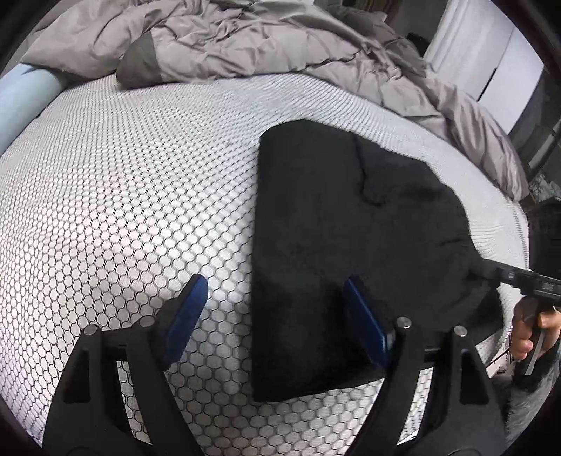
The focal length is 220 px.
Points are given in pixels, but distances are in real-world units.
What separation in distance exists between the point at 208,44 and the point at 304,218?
52.3 centimetres

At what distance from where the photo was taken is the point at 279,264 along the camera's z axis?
136mm

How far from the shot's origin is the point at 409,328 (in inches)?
2.58

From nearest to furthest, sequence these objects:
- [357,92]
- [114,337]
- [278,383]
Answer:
[114,337] < [278,383] < [357,92]

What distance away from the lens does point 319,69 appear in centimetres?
49.6

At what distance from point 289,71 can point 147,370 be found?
2.049 ft

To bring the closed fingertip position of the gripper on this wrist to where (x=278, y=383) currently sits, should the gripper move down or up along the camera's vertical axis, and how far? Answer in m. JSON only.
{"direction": "down", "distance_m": 0.056}

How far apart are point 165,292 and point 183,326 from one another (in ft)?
0.211

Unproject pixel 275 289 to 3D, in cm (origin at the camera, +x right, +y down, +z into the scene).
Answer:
(0.0, 4.0, 12.5)

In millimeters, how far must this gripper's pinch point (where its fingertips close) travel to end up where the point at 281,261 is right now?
13

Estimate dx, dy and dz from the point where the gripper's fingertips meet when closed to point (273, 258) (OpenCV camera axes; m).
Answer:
(-0.001, -0.011, 0.009)

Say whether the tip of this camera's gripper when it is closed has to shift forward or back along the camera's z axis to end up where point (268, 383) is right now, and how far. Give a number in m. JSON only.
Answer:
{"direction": "back", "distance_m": 0.034}

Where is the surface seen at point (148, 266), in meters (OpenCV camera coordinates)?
(-0.092, 0.032, 0.134)

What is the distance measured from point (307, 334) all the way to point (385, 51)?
90.3 centimetres

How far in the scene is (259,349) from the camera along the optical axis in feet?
0.358

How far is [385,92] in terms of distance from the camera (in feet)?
1.644

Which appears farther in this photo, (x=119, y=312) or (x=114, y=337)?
(x=119, y=312)

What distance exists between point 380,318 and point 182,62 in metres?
0.534

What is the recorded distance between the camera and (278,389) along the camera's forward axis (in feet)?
0.309

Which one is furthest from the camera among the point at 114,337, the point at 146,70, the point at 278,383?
the point at 146,70

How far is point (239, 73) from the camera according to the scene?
42.3 centimetres

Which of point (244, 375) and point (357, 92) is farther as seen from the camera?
point (357, 92)

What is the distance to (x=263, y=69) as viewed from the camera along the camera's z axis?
44.6cm

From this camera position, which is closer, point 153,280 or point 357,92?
point 153,280

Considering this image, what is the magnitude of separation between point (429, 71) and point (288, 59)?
606 millimetres

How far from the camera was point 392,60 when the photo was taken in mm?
545

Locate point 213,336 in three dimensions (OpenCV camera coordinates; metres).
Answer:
(-0.039, 0.071, 0.117)
